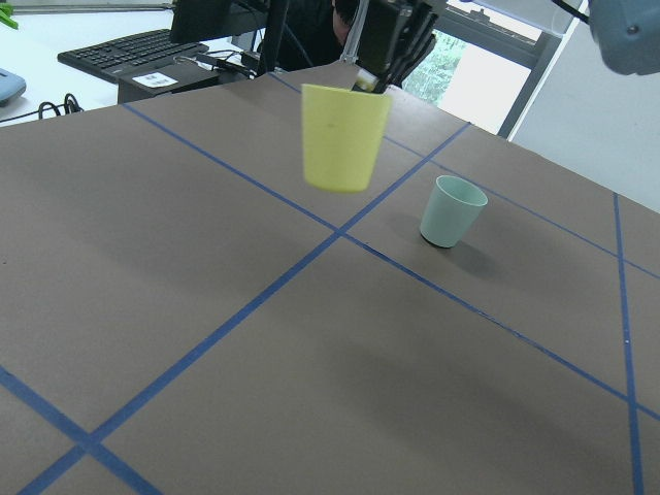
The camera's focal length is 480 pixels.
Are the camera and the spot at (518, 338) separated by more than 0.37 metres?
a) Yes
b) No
a
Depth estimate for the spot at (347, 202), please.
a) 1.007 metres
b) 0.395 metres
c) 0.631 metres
c
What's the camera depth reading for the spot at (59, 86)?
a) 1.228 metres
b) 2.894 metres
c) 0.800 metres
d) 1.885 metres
c
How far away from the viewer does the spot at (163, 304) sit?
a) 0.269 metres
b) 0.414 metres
b
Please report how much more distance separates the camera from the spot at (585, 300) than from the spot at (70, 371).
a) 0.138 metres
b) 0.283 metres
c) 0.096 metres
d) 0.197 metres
b
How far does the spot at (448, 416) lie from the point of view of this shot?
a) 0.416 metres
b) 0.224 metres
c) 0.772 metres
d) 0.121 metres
a
